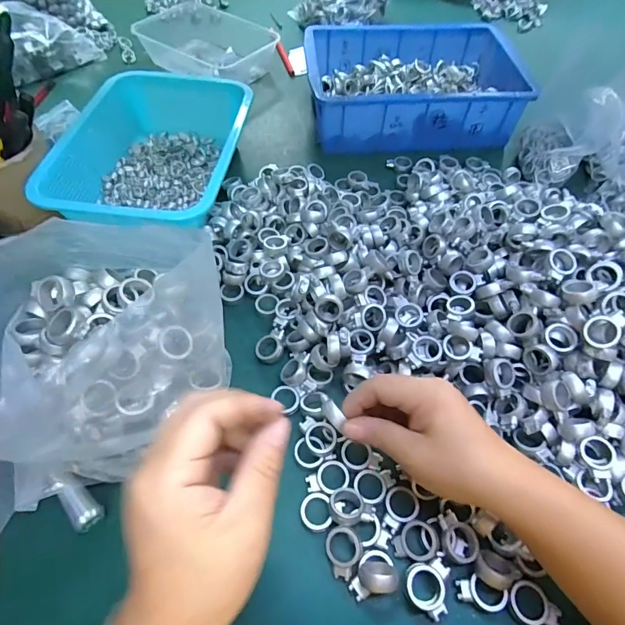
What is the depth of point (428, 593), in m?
0.28
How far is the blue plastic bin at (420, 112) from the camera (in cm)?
61.4
